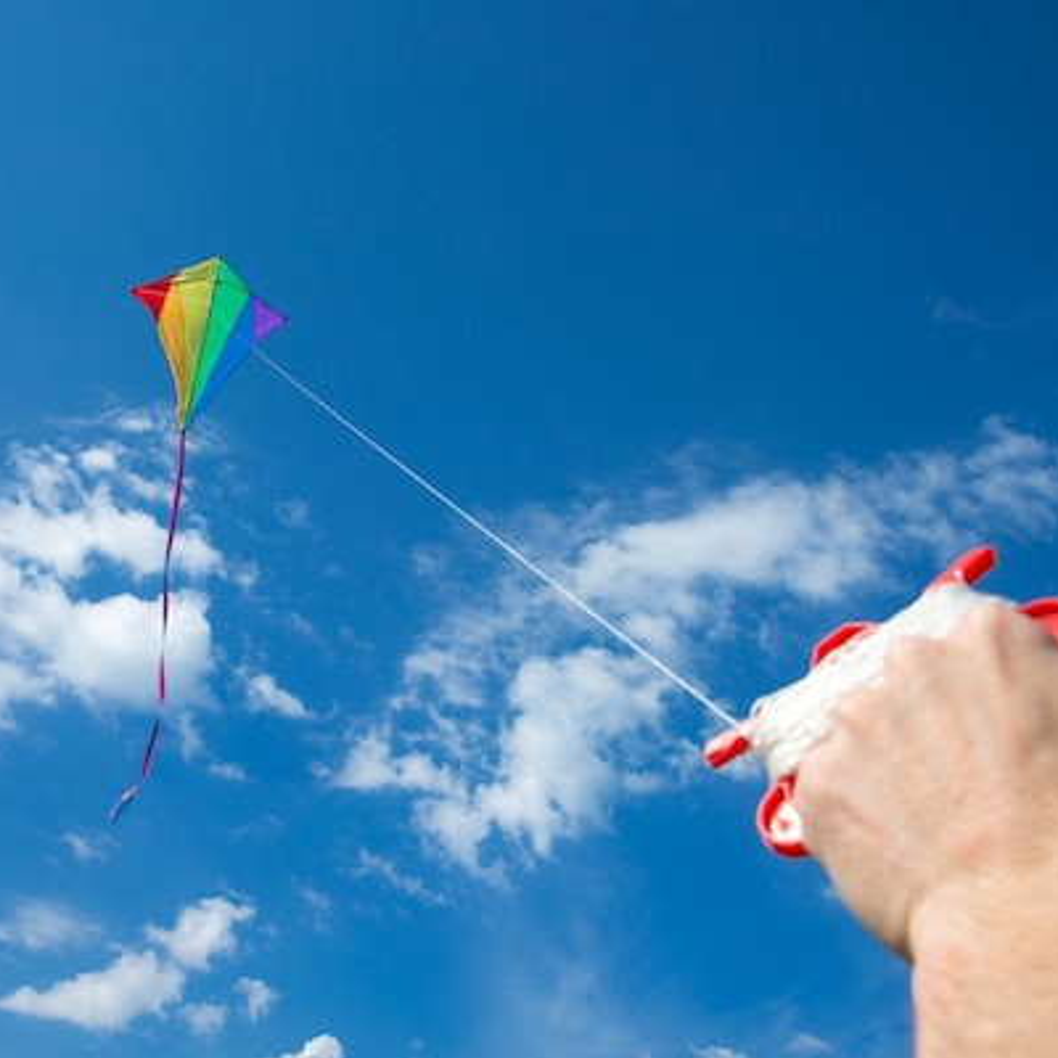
Q1. Please tell me the depth of the white wound string at 847,673 as seen from the camera. Don't use digits.
A1. thirty-two centimetres

